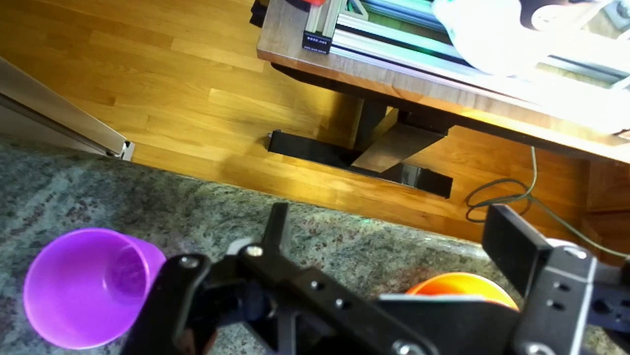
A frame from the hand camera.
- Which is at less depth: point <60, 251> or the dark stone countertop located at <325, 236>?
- Point <60, 251>.
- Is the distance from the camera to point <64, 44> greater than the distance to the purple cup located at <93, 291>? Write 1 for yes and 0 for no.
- 1
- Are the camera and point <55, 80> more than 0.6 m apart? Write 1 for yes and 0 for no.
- 1
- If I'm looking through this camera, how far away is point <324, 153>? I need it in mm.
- About 1151 mm.
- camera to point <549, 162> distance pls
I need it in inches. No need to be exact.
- About 53 in.
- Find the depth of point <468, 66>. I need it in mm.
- About 495 mm.
